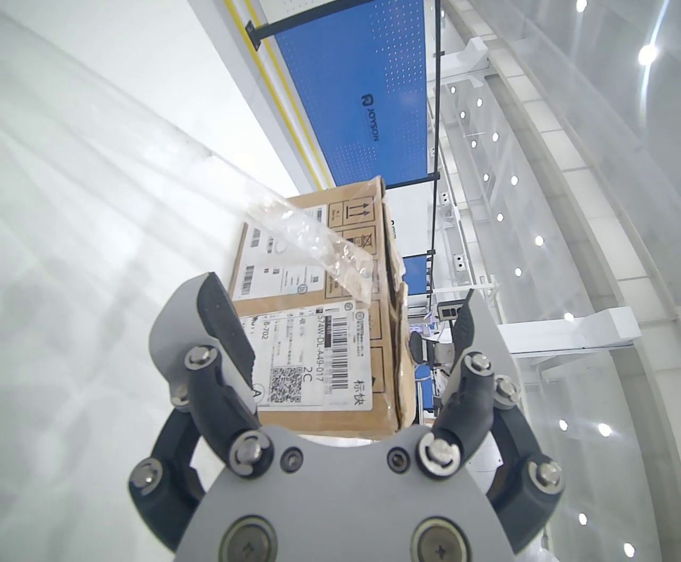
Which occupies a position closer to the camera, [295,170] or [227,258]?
[227,258]

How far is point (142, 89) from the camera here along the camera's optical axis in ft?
0.61

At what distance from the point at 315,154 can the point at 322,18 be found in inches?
39.26

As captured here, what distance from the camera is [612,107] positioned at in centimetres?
601.8

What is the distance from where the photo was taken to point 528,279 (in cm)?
875.5

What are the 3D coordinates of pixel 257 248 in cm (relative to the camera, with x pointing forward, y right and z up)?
(28.3, -10.1, 3.7)

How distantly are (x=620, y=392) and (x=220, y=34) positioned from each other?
32.151 ft

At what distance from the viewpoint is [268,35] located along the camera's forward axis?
5.062ft

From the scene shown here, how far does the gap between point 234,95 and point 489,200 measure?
11.30 meters

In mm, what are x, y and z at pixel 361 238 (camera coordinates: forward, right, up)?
(248, 14, 41)

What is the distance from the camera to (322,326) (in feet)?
0.73

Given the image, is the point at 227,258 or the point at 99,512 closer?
the point at 99,512

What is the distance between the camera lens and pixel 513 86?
28.772ft

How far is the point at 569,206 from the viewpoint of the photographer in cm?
736.3

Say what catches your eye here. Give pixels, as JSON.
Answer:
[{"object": "loose tape strip", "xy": [298, 229]}]

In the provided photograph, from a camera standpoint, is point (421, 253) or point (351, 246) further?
point (421, 253)

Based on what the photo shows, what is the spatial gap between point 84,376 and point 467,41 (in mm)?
15023

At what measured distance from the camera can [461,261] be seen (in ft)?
30.53
